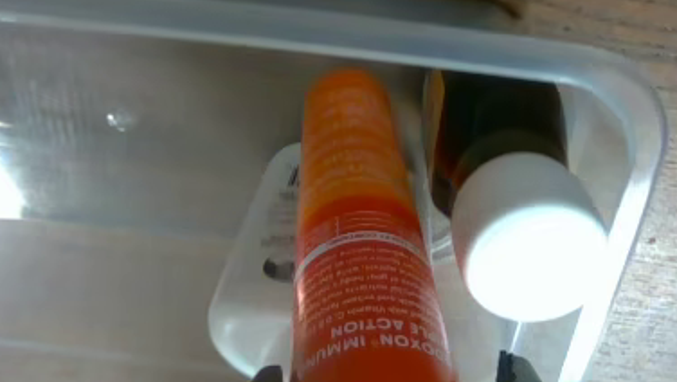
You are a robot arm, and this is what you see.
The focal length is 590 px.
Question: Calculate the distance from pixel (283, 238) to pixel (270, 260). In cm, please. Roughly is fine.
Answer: 1

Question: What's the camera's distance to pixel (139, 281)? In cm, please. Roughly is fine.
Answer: 28

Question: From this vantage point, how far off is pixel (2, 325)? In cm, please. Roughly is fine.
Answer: 30

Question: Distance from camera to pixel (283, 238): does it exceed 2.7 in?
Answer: yes

